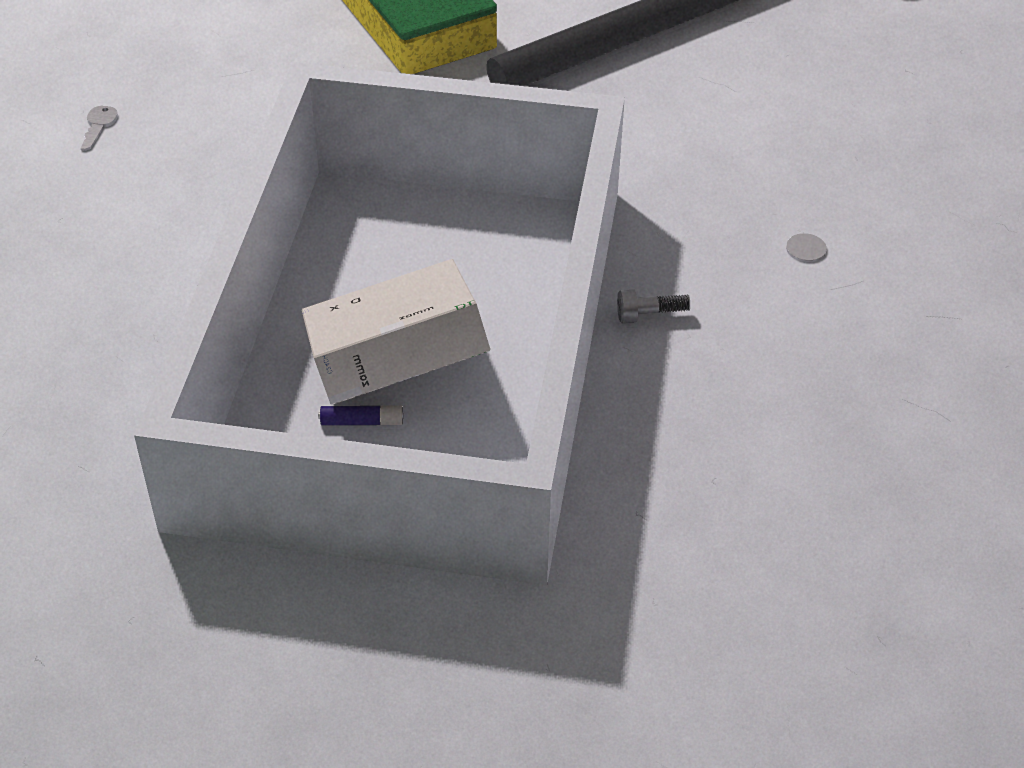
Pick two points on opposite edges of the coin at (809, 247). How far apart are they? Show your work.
Real size ≈ 2.4 cm
Opposite edges: (786, 247), (826, 247)
Size in the image = 826 - 786 = 40 px
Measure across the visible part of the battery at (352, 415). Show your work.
Real size ≈ 4.5 cm
Opposite edges: (318, 416), (402, 415)
Size in the image = √((402 - 318)² + (416 - 415)²) = 84 px
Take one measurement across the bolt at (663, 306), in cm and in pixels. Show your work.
Real size ≈ 4.3 cm
Opposite edges: (617, 306), (690, 306)
Size in the image = 690 - 617 = 73 px
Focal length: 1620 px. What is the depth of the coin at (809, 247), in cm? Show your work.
Depth = focal length × real size / size in the image = 1620 × 2.4 / 40 = 97.2 cm
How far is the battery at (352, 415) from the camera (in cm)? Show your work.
Depth = focal length × real size / size in the image = 1620 × 4.5 / 84 = 86.8 cm
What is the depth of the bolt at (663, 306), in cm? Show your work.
Depth = focal length × real size / size in the image = 1620 × 4.3 / 73 = 95.4 cm
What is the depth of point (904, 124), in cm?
105.6
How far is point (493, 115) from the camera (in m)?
0.96
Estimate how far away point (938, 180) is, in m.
1.02
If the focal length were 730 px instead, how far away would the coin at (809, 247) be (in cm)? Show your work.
Depth = focal length × real size / size in the image = 730 × 2.4 / 40 = 43.8 cm
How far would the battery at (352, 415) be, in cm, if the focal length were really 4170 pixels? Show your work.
Depth = focal length × real size / size in the image = 4170 × 4.5 / 84 = 223.4 cm
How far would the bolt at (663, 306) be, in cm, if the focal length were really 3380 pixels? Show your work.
Depth = focal length × real size / size in the image = 3380 × 4.3 / 73 = 199.1 cm
